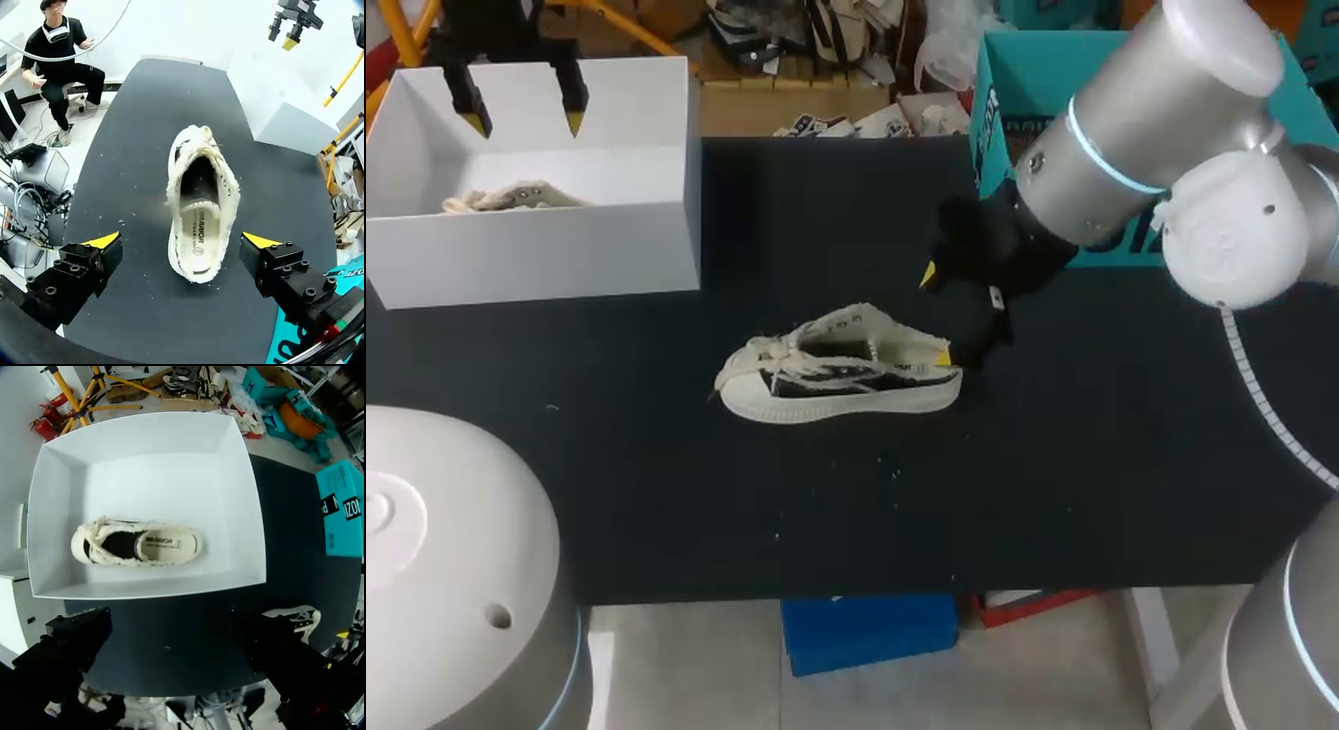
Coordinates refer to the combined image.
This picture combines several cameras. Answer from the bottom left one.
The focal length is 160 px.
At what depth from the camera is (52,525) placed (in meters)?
0.254

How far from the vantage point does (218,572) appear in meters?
0.347

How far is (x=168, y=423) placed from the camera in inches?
9.38

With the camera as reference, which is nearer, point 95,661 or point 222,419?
point 222,419

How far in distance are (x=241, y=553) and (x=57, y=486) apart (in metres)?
0.410

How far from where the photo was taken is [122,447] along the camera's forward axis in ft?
0.965

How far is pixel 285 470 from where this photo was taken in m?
0.378

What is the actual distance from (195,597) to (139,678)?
281 millimetres

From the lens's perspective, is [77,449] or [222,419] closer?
[222,419]

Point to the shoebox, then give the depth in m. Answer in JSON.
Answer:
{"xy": [149, 478], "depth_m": 0.340}

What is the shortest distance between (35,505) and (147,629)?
348 millimetres

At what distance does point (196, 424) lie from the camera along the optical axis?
0.806ft

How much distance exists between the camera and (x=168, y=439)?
11.43 inches

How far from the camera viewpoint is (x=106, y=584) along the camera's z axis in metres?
0.291

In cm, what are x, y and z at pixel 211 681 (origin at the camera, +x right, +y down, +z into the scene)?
(9.1, 37.3, 34.3)

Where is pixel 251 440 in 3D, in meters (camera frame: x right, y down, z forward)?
(0.662, -1.004, 1.182)

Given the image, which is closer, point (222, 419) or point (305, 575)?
point (222, 419)

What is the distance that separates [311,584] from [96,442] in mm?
663
